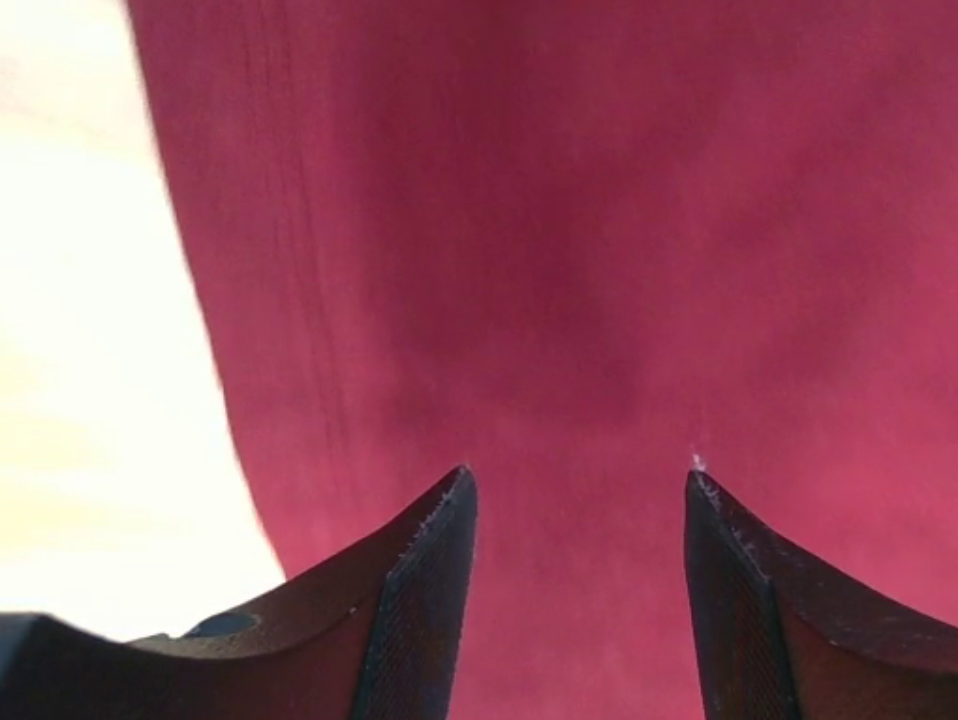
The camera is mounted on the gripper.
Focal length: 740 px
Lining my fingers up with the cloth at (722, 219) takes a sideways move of 3.0 centimetres right.
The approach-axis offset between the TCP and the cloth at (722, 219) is 4.9 centimetres.
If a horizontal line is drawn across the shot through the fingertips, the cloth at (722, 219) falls above it.
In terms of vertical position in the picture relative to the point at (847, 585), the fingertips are further up.
